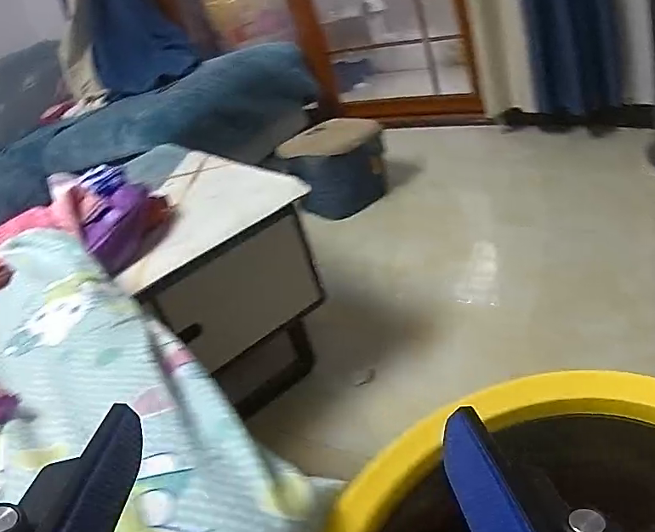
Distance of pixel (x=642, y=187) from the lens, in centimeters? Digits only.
137.3
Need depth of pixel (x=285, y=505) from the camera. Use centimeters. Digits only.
23.5
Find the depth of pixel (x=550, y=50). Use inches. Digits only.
62.7
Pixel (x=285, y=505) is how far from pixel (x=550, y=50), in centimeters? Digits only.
180.1
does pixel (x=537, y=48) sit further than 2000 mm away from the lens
No.
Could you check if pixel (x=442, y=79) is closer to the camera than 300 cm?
Yes.
